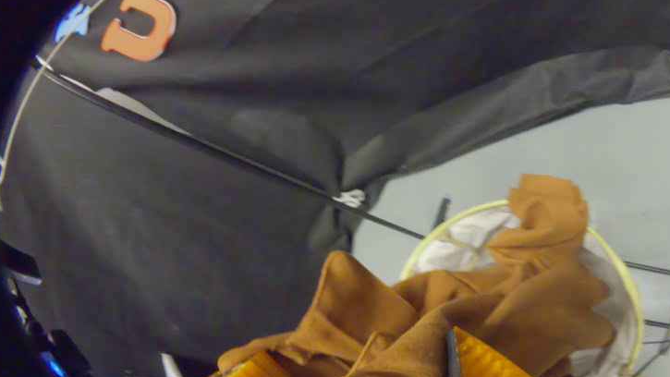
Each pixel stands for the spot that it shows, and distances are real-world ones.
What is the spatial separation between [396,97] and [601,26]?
0.73 m

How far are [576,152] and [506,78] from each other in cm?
37.6

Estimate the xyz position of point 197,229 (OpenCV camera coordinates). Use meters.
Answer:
(-0.527, 0.150, 1.016)

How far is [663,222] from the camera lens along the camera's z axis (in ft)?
1.33

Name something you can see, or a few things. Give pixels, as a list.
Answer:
- brown garment (505, 312)
- round yellow-rimmed laundry hamper (632, 312)

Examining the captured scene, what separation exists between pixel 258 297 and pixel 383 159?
2.913ft

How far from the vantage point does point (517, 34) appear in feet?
2.03

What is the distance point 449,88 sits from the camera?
882 millimetres

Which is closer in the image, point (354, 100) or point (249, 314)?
point (354, 100)

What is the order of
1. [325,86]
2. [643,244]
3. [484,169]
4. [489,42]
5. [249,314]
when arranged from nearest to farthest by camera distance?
[643,244]
[489,42]
[325,86]
[484,169]
[249,314]

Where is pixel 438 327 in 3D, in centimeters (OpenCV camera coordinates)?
(4.5, 7.4, 11.9)

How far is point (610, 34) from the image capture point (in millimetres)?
490

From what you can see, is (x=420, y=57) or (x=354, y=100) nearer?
(x=420, y=57)

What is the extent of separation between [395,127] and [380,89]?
254 mm

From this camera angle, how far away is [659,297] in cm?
33.9

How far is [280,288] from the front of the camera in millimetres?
1272

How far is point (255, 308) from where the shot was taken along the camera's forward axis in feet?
4.00

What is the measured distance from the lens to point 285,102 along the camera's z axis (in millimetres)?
954
